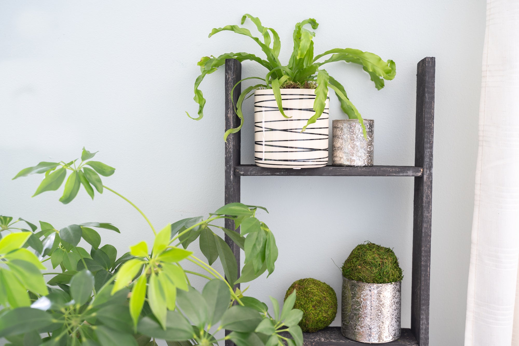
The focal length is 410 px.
Operator: Please tell me the depth of the green moss ball at (372, 265) as seen from the camera.
A) 158 centimeters
B) 224 centimeters
C) 111 centimeters
D) 79 centimeters
Robot: D)
Operator: Which one is more in the foreground, the spot at pixel (442, 264) or the silver mercury glass votive holder at (371, 311)?
A) the silver mercury glass votive holder at (371, 311)
B) the spot at pixel (442, 264)
Robot: A)
Operator: depth from camera for the wooden shelf board at (332, 171)
A) 77 centimeters
B) 35 centimeters
Robot: A)
Operator: Measured from the camera, is the spot at pixel (22, 256) farther than the white ceramic pot at (287, 131)?
A) Yes
B) No
Robot: B)
Operator: Compute the depth of the spot at pixel (121, 201) in camera coordinates.
A) 413 centimeters
B) 45 centimeters
C) 94 centimeters
D) 198 centimeters
Robot: C)
Operator: How far away does the spot at pixel (4, 43) sit from the point where this was shot?
A) 14 centimeters
B) 49 centimeters
C) 27 centimeters
D) 92 centimeters
Robot: D)
Operator: Length of the straight line joining the spot at pixel (22, 256) and the wooden shelf board at (332, 171)?
A) 31 centimeters
B) 52 centimeters
Robot: B)
Operator: Q: distance between the green moss ball at (372, 265) and the white ceramic pot at (287, 131)?
A) 30 centimeters
B) 134 centimeters
C) 64 centimeters
Robot: A)
